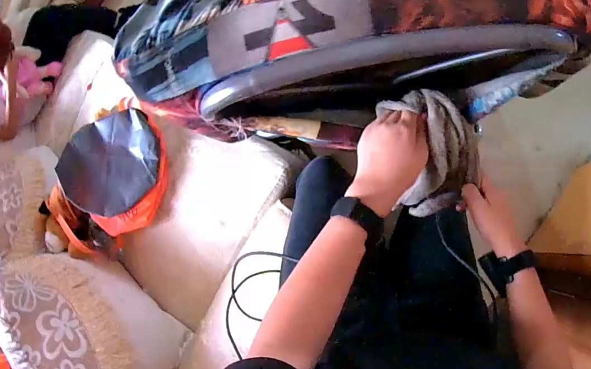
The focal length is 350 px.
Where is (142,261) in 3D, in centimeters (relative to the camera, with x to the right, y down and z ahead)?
(-47.1, 20.7, 94.8)

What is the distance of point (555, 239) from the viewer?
26.99 inches

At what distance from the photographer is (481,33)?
26.2cm

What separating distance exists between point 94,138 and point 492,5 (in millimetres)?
947

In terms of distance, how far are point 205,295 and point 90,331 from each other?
0.326 meters

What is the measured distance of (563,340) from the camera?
0.291 meters

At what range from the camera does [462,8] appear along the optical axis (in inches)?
9.78

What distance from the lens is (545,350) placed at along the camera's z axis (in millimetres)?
292

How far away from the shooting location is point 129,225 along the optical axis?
2.803 feet

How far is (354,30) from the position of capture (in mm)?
277

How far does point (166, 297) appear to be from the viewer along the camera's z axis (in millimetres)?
891

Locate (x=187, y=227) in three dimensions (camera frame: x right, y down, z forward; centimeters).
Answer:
(-29.6, 10.5, 90.2)

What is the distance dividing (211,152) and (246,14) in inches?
23.87

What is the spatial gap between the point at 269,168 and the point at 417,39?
0.561 meters

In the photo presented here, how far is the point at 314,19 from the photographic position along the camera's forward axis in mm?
276

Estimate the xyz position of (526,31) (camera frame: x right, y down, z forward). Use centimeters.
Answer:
(20.2, -15.8, 24.9)
